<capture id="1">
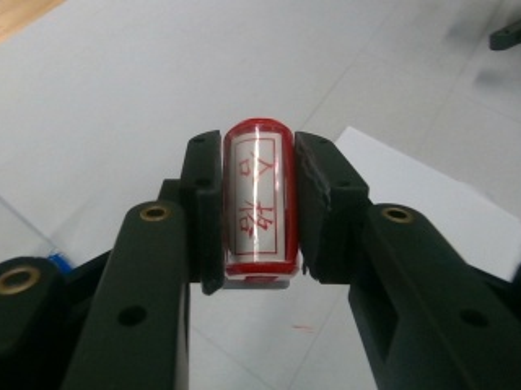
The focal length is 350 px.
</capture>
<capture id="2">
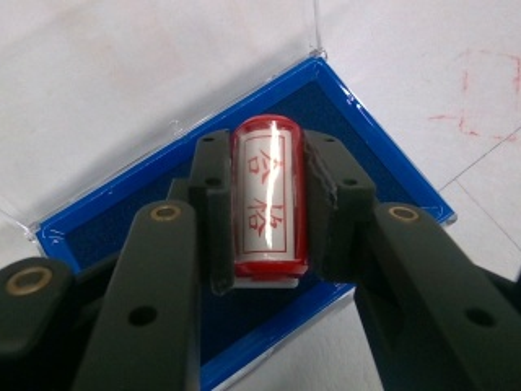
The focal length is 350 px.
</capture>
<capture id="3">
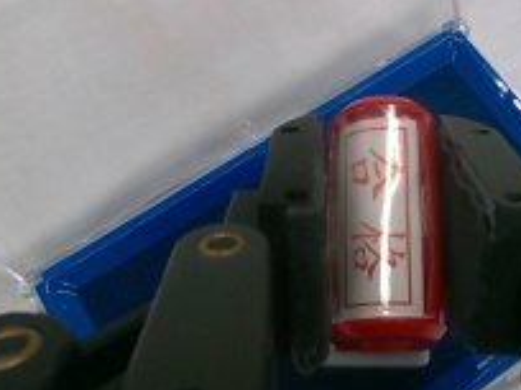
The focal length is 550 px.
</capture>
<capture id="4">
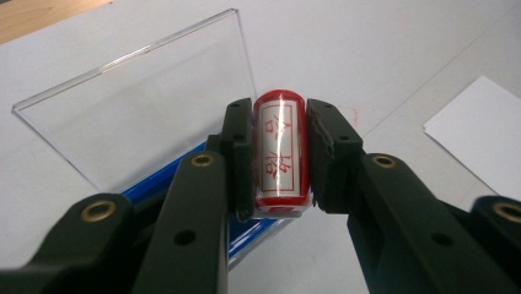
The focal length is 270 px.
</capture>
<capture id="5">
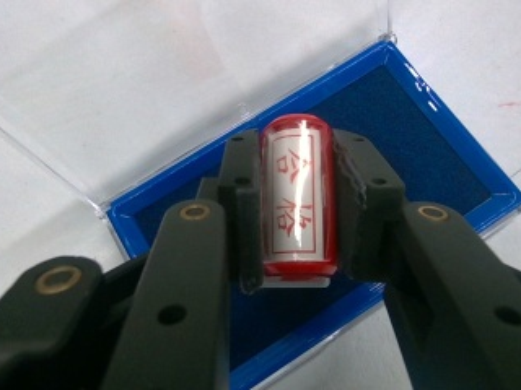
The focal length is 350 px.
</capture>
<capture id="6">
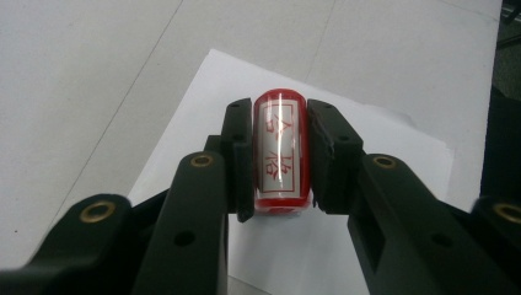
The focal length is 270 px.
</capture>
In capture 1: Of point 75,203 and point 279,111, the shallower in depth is point 75,203.
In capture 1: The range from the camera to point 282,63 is three hundred forty-two millimetres.
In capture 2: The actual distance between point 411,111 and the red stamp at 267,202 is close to ninety-six millimetres.
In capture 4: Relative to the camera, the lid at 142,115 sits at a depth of two hundred thirty-nine millimetres.
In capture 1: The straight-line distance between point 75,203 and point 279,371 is one hundred eighty-five millimetres.
